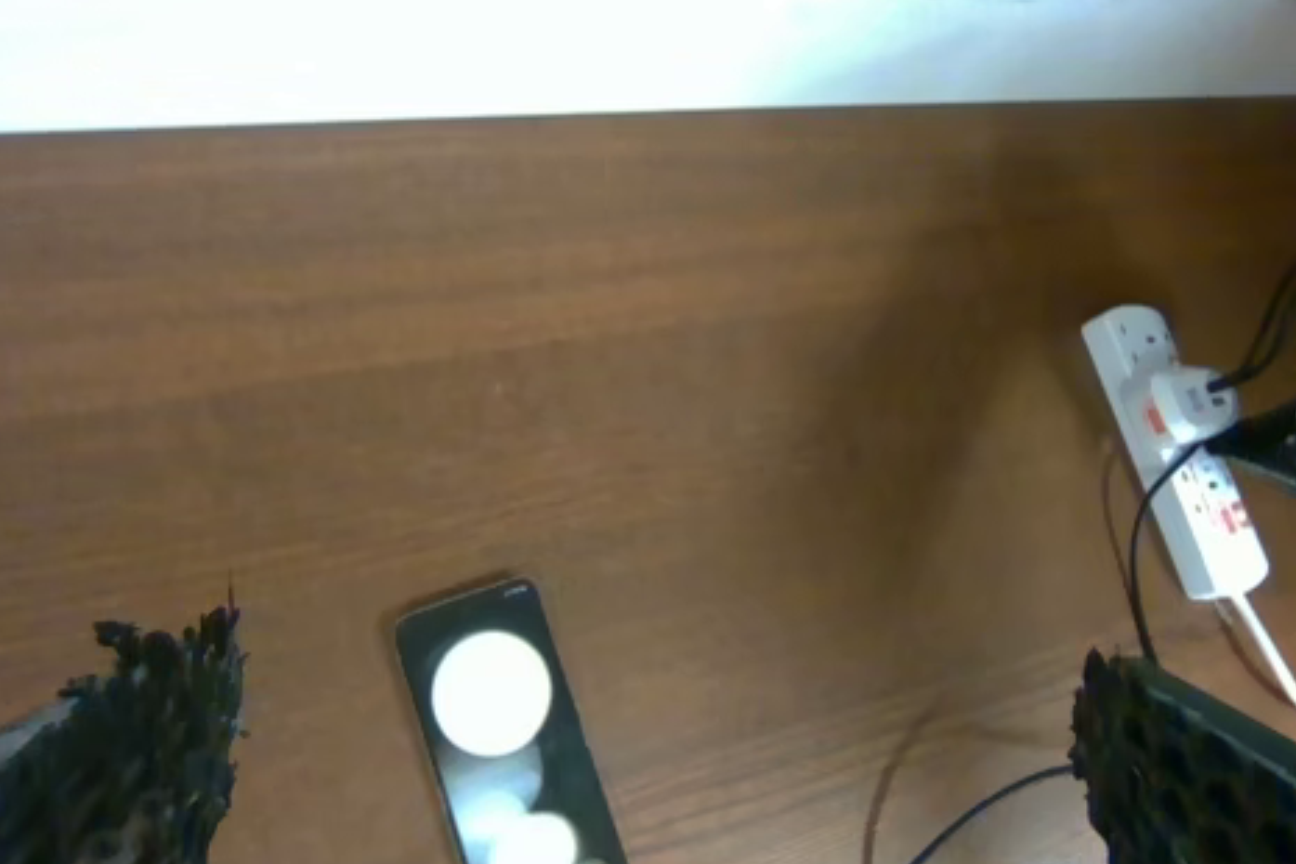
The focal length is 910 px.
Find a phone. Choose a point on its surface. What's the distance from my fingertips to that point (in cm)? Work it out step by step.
Where the fingertips would meet: at (667, 699), depth ≈ 9.5 cm
Phone: at (517, 776), depth ≈ 42.3 cm
Ahead = object depth − fingertip depth = 42.3 − 9.5 = 32.8 cm
Right of the fingertips ≈ -7.4 cm
Down from the fingertips ≈ 15.3 cm
Straight-line distance = √(ahead² + right² + down²) = √(32.8² + (-7.4)² + 15.3²) = 36.9 cm
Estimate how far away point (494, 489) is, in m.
0.473
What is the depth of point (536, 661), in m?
0.444
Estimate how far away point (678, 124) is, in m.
0.601
